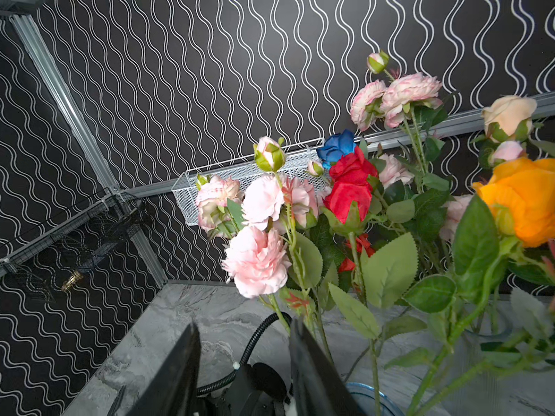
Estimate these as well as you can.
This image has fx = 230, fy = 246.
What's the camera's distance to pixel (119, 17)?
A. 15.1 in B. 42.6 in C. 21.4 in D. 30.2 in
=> C
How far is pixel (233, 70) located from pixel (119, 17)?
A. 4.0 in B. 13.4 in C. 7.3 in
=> B
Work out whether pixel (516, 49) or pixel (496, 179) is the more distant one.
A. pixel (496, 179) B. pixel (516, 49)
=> B
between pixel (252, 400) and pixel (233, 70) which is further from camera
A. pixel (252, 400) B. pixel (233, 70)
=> B
